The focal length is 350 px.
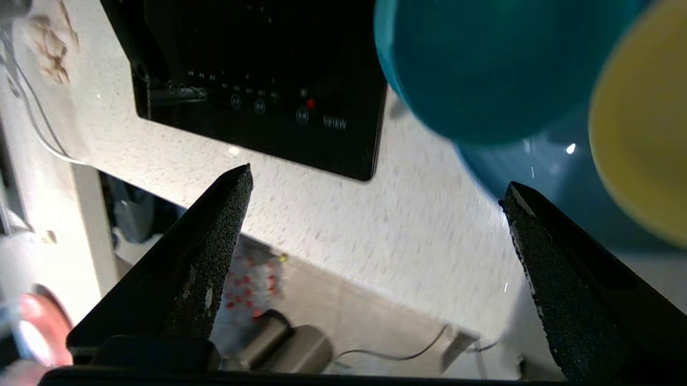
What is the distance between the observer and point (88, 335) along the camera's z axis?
6.8 cm

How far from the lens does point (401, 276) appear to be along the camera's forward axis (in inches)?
11.40

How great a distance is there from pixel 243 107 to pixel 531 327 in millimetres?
291

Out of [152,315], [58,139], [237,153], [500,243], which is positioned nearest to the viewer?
[152,315]

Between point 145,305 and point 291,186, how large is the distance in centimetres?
24.0

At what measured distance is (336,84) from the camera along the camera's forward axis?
25.7 cm

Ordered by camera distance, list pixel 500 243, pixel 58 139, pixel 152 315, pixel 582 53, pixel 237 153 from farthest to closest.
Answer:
1. pixel 58 139
2. pixel 237 153
3. pixel 500 243
4. pixel 582 53
5. pixel 152 315

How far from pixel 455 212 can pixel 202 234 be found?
19.4 cm

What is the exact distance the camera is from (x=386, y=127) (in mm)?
252

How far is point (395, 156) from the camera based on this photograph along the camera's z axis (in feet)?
0.840

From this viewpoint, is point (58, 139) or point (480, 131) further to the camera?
point (58, 139)

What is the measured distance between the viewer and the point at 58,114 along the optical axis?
18.67 inches

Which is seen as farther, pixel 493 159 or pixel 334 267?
pixel 334 267

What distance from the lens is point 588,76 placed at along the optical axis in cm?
16.5

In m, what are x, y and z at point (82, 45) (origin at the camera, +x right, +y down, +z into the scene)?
(-0.309, -0.182, 0.409)

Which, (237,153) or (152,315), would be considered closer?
(152,315)

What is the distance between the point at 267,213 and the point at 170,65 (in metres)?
0.177

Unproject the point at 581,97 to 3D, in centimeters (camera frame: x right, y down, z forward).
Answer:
(11.5, -4.9, 16.7)

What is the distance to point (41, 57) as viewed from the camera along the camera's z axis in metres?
0.454

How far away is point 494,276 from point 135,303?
0.778 feet

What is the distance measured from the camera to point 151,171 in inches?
16.04

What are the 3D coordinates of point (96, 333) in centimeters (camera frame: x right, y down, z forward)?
(-4.9, 2.7, 6.8)

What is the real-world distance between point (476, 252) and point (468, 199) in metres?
0.041
